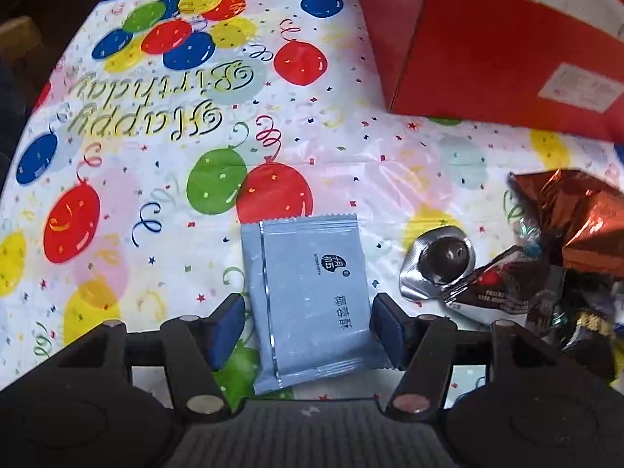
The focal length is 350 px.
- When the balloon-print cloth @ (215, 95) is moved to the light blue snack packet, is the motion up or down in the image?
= down
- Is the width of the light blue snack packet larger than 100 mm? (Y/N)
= N
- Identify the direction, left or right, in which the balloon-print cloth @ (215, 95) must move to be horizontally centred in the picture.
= right
